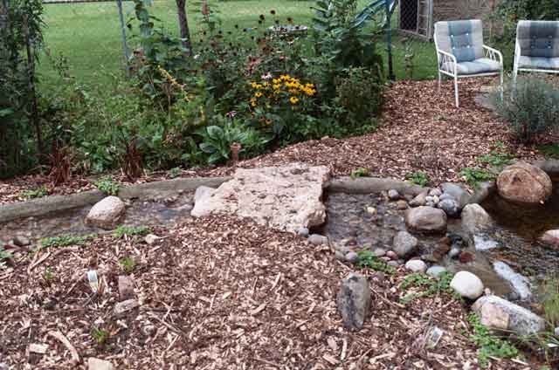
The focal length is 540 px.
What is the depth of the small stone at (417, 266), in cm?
317.0
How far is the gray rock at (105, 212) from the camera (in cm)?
381.6
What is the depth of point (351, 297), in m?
2.664
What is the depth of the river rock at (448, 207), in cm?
397.1
